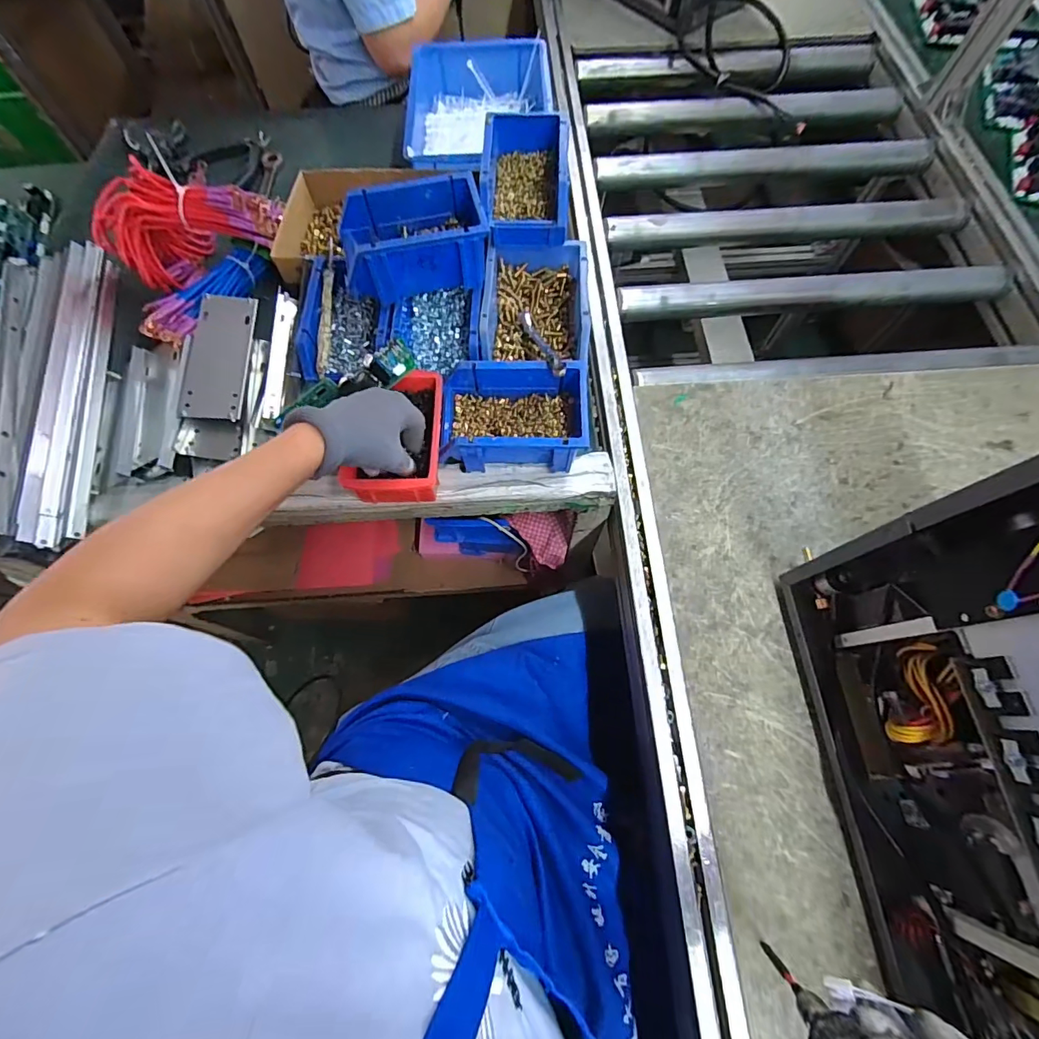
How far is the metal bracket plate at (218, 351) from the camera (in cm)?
55.8
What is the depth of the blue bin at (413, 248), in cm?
51.4
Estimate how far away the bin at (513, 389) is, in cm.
51.5
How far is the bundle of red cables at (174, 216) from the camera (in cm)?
60.6
